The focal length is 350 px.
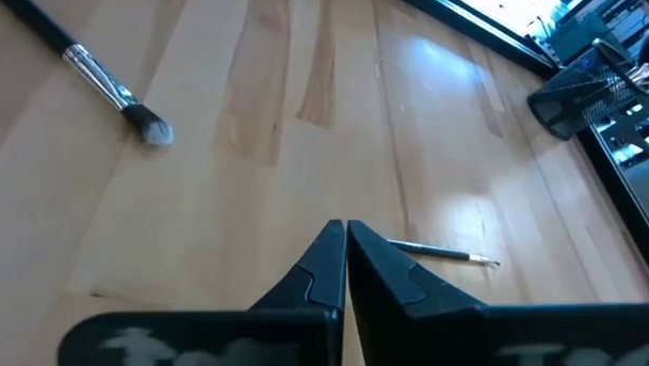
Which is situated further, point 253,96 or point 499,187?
point 499,187

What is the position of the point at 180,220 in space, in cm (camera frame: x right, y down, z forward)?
(-7.4, 1.9, 17.6)

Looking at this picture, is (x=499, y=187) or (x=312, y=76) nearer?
(x=312, y=76)

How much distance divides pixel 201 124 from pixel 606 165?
0.519 metres

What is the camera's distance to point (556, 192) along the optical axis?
1.268 ft

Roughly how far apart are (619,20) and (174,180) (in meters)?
4.068

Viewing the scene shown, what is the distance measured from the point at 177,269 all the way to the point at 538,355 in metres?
0.160

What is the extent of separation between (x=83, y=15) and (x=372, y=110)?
0.216 m

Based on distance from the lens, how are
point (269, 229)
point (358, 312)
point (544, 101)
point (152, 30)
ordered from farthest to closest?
point (544, 101) → point (152, 30) → point (269, 229) → point (358, 312)

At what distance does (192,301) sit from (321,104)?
0.572ft

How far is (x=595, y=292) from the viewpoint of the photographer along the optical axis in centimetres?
32.1

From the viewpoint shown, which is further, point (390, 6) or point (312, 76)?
point (390, 6)

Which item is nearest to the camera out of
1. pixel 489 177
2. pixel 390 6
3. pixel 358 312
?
pixel 358 312

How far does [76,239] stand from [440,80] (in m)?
0.368

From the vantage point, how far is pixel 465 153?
33.7 centimetres

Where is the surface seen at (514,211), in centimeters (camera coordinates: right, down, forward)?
(17.8, 2.7, 32.7)

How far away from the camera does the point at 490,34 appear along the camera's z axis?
1.659ft

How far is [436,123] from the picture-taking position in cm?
34.1

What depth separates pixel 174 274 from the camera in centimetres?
16.2

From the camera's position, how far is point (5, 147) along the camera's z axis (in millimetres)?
155

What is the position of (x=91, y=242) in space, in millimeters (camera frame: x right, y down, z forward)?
(-104, 27, 152)

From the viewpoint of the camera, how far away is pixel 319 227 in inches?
8.44

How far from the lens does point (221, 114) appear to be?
222 mm
